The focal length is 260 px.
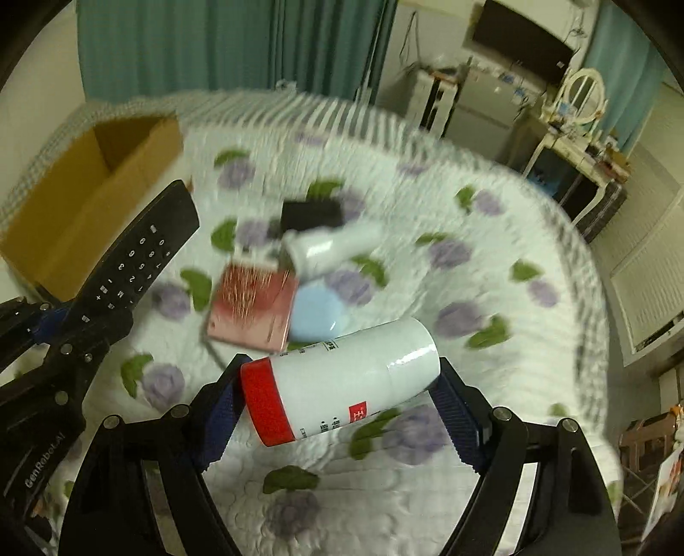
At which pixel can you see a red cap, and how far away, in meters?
(268, 402), 0.080 meters

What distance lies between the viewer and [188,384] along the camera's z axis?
18.6 cm

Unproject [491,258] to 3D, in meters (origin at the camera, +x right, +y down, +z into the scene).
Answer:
(0.162, -0.031, 0.251)

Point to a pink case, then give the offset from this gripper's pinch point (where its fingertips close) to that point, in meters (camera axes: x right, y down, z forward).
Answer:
(252, 308), offset (-0.073, -0.019, 0.077)

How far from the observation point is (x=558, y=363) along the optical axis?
0.171 metres

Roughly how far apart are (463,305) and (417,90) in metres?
1.575

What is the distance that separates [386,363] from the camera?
93 millimetres

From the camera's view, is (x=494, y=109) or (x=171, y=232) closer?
(x=171, y=232)

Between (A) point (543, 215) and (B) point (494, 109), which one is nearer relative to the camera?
(A) point (543, 215)

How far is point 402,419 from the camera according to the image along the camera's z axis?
0.161 m

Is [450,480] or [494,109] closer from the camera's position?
[450,480]

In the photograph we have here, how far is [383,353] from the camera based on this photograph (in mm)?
95

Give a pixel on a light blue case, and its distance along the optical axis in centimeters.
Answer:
[316,314], 22.3 centimeters

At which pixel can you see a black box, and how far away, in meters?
(312, 214), 0.263 meters

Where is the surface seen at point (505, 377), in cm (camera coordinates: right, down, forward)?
(12.1, 6.6, 16.0)

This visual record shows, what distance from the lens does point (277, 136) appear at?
298 millimetres

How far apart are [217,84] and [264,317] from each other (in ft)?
5.638

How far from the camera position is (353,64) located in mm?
1485

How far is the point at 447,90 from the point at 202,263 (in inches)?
64.77

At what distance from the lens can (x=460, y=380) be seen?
91 mm

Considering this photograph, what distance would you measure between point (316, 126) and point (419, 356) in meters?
0.357
